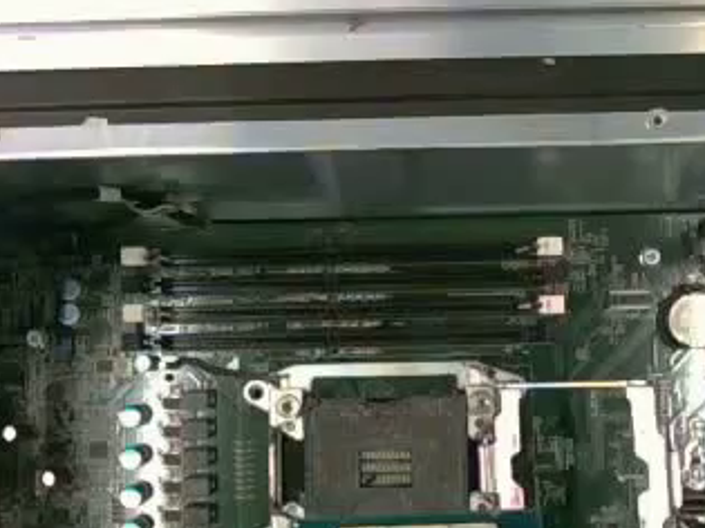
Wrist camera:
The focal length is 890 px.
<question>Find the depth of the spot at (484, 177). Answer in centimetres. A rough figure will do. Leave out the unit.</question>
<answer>27</answer>
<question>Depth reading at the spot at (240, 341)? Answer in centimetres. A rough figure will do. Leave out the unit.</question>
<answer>33</answer>
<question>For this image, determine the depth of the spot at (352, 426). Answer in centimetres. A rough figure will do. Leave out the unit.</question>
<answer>32</answer>
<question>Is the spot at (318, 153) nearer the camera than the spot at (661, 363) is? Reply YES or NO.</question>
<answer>YES</answer>
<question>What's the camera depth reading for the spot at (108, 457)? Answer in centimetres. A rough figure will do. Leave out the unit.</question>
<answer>33</answer>
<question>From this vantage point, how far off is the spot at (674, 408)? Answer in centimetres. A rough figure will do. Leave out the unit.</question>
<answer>32</answer>
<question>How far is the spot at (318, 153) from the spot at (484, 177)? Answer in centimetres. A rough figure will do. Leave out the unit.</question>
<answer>10</answer>
